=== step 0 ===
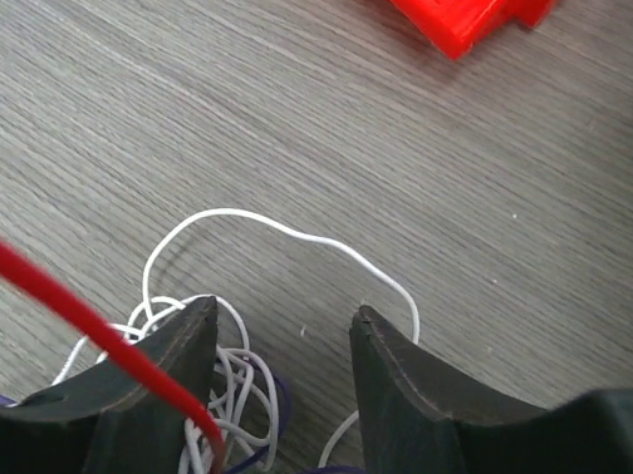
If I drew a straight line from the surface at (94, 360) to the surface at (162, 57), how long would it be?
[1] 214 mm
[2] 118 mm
2
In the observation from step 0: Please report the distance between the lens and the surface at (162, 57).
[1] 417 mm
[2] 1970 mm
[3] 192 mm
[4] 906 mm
3
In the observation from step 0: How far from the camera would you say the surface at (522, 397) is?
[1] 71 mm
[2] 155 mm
2
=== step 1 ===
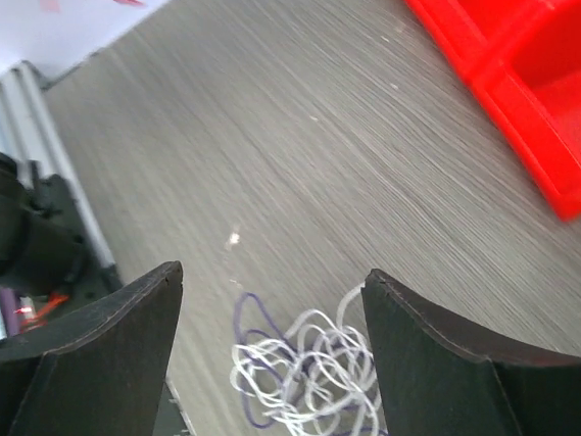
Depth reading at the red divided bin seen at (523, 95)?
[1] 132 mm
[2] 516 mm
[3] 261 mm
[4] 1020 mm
3
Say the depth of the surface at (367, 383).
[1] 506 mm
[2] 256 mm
2
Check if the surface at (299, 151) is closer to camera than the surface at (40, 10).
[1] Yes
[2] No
1
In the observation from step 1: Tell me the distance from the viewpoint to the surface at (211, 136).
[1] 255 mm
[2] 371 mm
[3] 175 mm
2
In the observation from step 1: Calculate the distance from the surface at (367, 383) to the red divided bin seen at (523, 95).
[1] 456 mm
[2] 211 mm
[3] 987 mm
2
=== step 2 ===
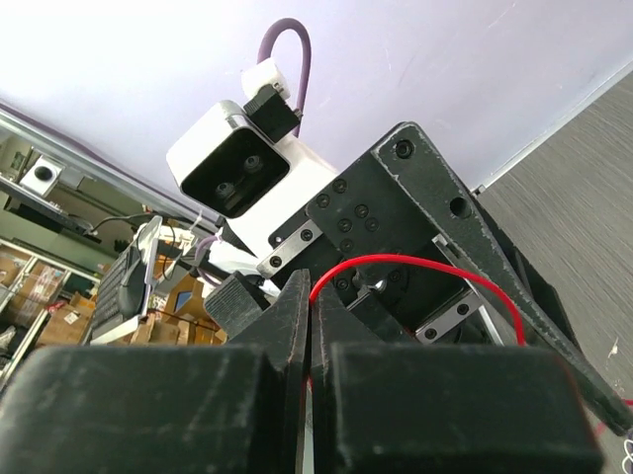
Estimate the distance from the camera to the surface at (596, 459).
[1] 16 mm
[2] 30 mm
2
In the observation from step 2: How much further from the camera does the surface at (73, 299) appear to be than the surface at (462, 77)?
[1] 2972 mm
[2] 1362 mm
1
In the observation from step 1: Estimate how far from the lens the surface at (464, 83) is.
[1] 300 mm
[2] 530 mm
1
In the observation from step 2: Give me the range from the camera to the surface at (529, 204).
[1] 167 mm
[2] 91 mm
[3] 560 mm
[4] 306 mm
3
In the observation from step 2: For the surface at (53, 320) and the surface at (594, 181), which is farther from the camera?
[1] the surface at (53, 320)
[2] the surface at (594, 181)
1
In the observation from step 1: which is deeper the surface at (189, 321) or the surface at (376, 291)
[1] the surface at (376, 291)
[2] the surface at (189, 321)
2
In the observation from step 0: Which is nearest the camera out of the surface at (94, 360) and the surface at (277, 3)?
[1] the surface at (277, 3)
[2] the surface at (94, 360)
2
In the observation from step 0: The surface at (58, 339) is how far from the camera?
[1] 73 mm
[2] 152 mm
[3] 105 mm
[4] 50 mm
2
